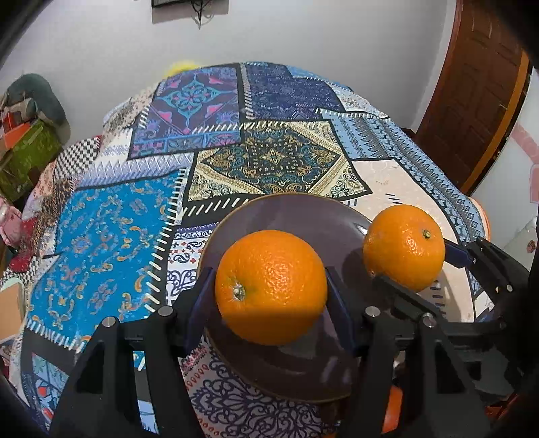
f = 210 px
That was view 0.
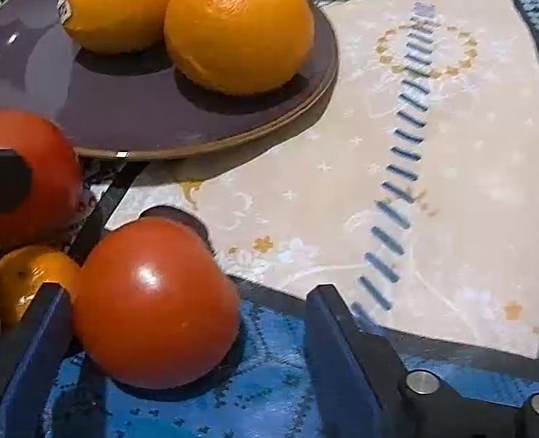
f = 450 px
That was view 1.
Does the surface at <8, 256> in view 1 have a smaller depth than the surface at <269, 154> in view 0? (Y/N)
Y
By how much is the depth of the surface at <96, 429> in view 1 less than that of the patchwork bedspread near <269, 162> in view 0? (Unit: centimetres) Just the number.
17.6
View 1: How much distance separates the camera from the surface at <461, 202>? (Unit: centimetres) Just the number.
15.8
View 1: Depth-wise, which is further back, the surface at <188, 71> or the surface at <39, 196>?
surface at <188, 71>
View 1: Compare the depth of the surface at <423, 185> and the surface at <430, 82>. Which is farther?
surface at <430, 82>
